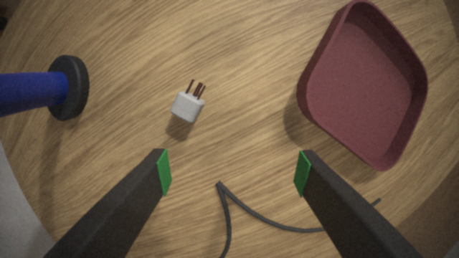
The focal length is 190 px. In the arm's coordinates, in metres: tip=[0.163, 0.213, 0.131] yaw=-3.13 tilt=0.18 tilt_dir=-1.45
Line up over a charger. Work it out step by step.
Charger: at (188, 104)
Where the gripper would land: (233, 132)
Offset right in the image ≈ -0.041 m
Offset up in the image ≈ 0.031 m
Image right, in the arm's axes = (cos(yaw), sin(yaw)) = (cos(-3.13), sin(-3.13)) = (-1.000, -0.012)
Image up, in the arm's axes = (-sin(yaw), cos(yaw)) = (0.012, -1.000)
Move = offset right × image right + offset up × image up = -0.041 × (-1.000, -0.012) + 0.031 × (0.012, -1.000) = (0.041, -0.031) m
Goal = tip + move = (0.163, 0.213) + (0.041, -0.031) = (0.204, 0.182) m
Length of the move = √(0.041² + (-0.031)²) = 0.051 m
Lined up to begin with (within 0.02 m)? 0.051 ≥ 0.02, so no
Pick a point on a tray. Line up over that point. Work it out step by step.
Tray: at (364, 85)
Where the gripper would land: (233, 132)
Offset right in the image ≈ 0.160 m
Offset up in the image ≈ 0.060 m
Image right, in the arm's axes = (cos(yaw), sin(yaw)) = (cos(-3.13), sin(-3.13)) = (-1.000, -0.012)
Image up, in the arm's axes = (-sin(yaw), cos(yaw)) = (0.012, -1.000)
Move = offset right × image right + offset up × image up = 0.160 × (-1.000, -0.012) + 0.060 × (0.012, -1.000) = (-0.159, -0.062) m
Goal = tip + move = (0.163, 0.213) + (-0.159, -0.062) = (0.004, 0.151) m
Length of the move = √((-0.159)² + (-0.062)²) = 0.171 m
Lined up to begin with (within 0.02 m)? 0.171 ≥ 0.02, so no
